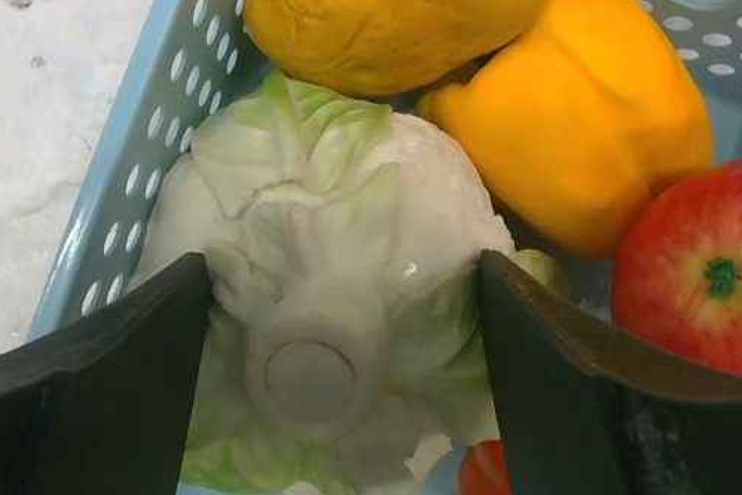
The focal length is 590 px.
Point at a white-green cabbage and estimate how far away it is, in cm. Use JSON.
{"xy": [336, 217], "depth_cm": 13.5}
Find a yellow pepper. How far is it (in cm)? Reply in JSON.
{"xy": [574, 113], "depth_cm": 15.5}
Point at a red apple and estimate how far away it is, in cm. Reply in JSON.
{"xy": [738, 260], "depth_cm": 12.2}
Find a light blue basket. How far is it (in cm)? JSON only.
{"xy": [144, 113], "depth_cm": 13.3}
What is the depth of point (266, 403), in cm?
13.0
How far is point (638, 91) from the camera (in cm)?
15.5
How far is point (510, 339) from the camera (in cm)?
11.0
